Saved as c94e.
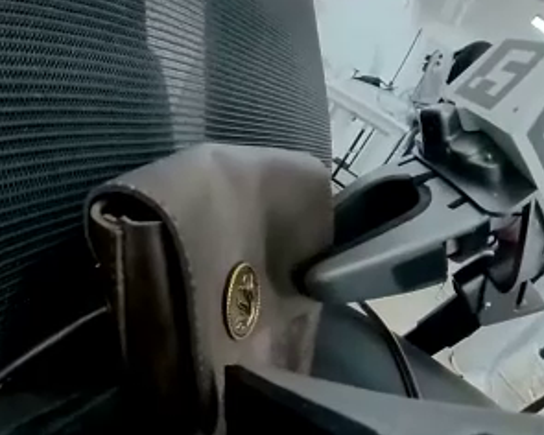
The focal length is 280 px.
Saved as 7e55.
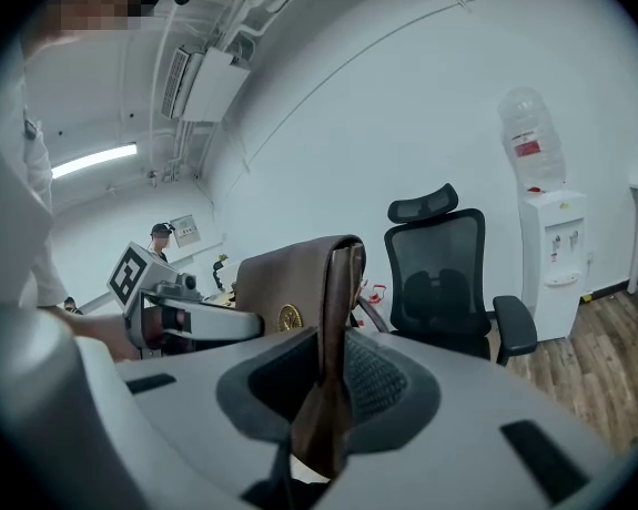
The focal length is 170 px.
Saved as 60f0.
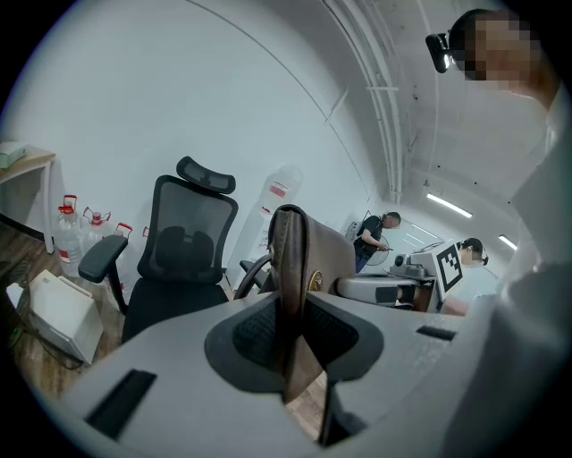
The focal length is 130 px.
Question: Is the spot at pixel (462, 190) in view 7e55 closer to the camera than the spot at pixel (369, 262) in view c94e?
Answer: No.

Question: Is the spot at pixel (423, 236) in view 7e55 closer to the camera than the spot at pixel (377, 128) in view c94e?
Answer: Yes.

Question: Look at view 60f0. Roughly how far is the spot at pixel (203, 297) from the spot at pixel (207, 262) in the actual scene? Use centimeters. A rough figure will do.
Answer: 20 cm.

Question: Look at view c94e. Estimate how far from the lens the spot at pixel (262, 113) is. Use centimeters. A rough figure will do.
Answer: 20 cm.

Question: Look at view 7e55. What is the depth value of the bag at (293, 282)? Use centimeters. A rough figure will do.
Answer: 13 cm.

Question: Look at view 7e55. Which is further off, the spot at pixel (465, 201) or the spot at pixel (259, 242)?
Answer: The spot at pixel (259, 242).

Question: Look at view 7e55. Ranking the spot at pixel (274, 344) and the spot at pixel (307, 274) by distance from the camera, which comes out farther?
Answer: The spot at pixel (307, 274).

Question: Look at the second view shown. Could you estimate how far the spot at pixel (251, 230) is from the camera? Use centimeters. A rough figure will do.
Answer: 234 cm.

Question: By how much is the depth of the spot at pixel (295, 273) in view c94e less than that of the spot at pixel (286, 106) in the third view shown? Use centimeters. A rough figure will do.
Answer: 86 cm.

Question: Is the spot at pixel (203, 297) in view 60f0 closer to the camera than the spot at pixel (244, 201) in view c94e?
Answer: No.

